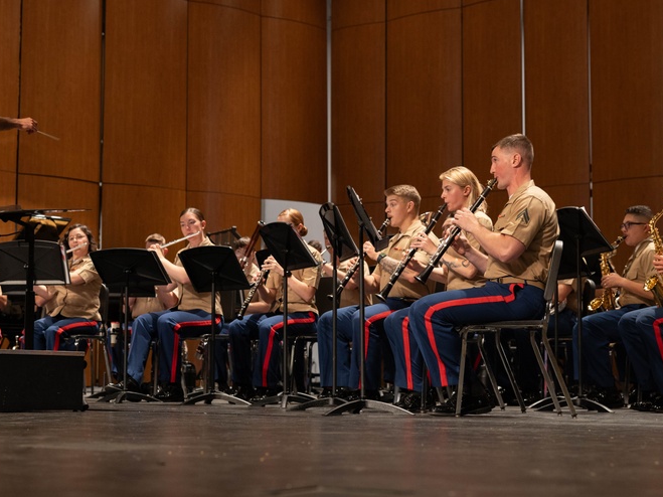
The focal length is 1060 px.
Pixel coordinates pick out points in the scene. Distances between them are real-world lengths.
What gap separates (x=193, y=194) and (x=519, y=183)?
16.3 feet

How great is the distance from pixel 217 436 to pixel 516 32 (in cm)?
761

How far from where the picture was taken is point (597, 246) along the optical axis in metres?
4.75

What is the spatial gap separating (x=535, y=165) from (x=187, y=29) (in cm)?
326

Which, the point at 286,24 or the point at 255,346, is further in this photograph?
the point at 286,24

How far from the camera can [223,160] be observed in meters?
9.32

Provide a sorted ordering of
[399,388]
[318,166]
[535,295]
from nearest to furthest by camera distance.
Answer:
[535,295] → [399,388] → [318,166]

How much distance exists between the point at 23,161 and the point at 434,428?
5902 millimetres

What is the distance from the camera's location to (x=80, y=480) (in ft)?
4.45

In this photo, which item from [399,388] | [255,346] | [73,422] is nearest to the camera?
[73,422]

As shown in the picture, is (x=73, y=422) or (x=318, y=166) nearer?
(x=73, y=422)

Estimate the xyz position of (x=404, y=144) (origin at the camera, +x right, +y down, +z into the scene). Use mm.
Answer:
(682, -970, 9885)

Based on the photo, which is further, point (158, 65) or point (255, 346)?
point (158, 65)

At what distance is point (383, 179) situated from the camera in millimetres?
9962

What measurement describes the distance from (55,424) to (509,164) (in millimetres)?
2365

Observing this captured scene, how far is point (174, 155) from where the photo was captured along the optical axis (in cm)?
901

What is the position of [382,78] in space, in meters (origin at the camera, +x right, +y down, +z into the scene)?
(0.49, -1.61, 10.04)

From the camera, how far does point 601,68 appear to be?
9.02 metres

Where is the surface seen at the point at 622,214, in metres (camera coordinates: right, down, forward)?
(2.36, -0.28, 8.74)

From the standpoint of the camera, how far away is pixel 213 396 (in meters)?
5.70

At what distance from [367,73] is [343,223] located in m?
5.87

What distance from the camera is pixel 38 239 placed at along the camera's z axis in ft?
21.9

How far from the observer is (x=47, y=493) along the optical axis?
121cm
